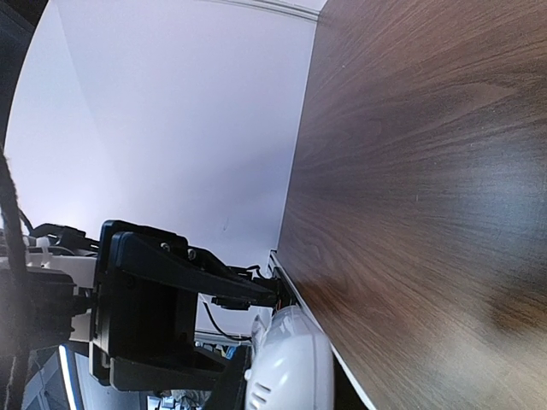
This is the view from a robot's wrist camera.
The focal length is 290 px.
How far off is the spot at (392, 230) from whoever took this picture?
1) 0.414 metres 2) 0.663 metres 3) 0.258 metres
3)
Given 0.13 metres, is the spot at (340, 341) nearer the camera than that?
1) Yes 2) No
2)
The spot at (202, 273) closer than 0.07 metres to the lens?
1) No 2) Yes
1)
